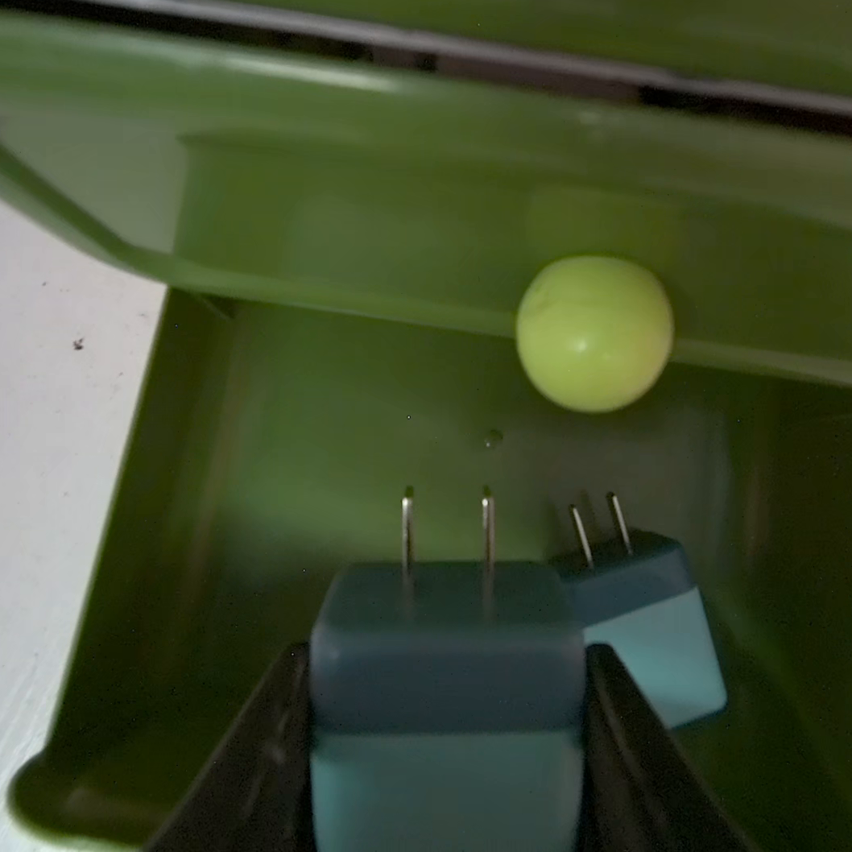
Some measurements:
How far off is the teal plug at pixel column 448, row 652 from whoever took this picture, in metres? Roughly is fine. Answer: About 0.07 metres.
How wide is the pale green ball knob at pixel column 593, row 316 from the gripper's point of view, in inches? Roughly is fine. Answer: About 1 inch.
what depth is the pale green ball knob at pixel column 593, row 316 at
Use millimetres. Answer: About 75 millimetres.
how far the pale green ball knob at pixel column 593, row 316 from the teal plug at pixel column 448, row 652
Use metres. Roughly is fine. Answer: About 0.05 metres.
